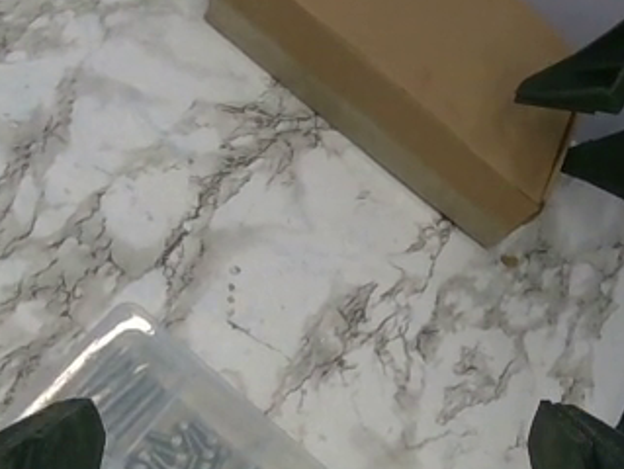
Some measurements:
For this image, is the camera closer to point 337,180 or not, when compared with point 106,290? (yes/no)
No.
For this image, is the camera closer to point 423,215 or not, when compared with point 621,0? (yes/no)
Yes.
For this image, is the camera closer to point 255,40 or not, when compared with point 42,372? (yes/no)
No.
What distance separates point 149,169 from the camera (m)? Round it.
0.47 m.
